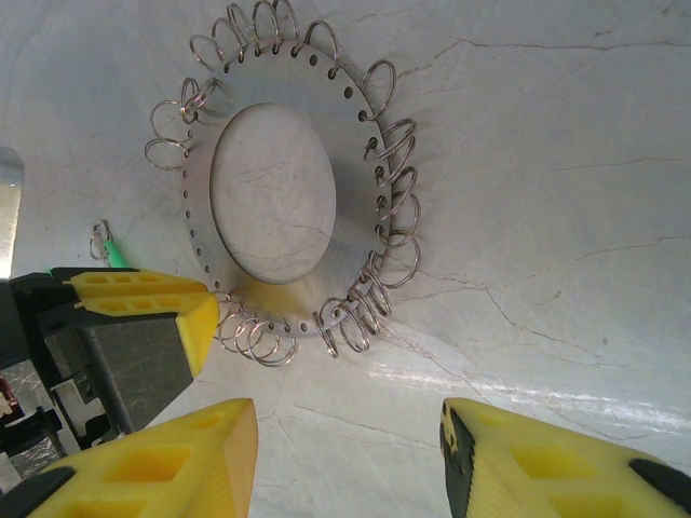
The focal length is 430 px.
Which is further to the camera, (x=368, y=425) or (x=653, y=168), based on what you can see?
(x=368, y=425)

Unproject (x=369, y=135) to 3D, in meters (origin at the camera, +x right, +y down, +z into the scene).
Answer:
(0.012, -0.050, 0.170)

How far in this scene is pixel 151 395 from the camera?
0.18 metres

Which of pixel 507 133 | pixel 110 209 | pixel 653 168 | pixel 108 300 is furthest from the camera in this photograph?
pixel 110 209

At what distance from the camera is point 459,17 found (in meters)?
0.14

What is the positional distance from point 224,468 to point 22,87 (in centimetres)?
42.0

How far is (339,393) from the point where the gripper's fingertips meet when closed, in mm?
112

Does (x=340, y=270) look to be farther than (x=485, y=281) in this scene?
Yes

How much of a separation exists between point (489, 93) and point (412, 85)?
0.095ft

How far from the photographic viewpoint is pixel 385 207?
0.17m

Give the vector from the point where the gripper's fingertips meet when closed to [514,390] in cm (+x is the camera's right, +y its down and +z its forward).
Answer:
(6.1, 1.2, 5.9)

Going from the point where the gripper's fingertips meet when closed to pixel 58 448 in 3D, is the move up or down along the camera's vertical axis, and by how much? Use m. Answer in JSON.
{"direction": "down", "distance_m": 0.030}

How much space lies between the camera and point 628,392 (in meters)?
0.13

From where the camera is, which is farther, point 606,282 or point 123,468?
point 606,282

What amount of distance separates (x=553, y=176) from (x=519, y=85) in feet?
0.10

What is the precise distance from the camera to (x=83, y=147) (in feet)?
1.02

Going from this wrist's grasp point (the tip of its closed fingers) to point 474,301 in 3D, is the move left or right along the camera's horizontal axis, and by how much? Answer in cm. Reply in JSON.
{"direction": "right", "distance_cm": 4.8}

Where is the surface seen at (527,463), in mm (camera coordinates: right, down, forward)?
(32, 34, 71)

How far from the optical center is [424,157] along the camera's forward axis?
158mm

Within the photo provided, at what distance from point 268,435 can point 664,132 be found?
223 mm

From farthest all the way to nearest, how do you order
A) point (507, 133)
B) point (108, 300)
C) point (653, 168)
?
point (108, 300) > point (507, 133) > point (653, 168)

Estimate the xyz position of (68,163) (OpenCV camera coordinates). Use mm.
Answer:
(-213, -76, 329)

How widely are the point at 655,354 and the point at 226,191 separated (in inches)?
7.72

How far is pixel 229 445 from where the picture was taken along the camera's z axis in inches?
2.95

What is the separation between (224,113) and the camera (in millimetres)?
217

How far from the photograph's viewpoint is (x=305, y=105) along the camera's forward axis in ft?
0.61
